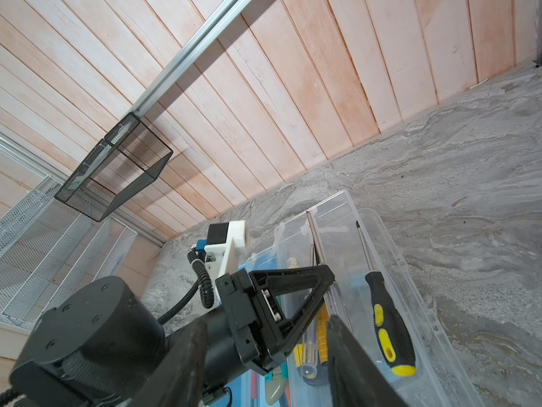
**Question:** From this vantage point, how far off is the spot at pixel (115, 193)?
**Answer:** 0.805m.

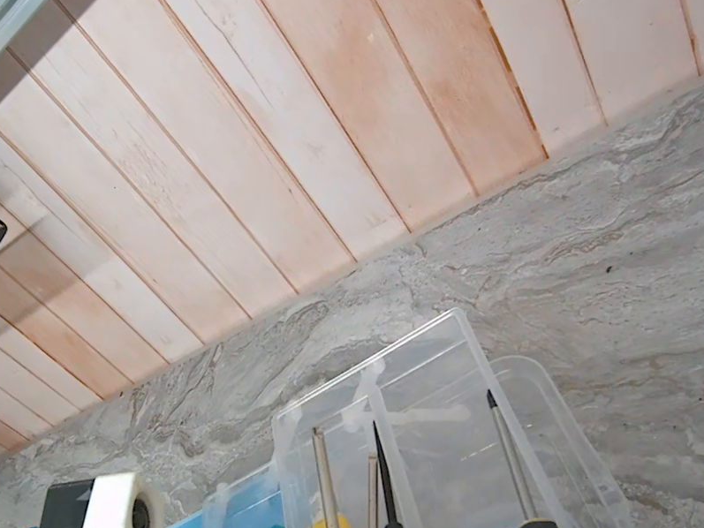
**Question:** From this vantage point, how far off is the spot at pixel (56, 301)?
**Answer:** 0.694m.

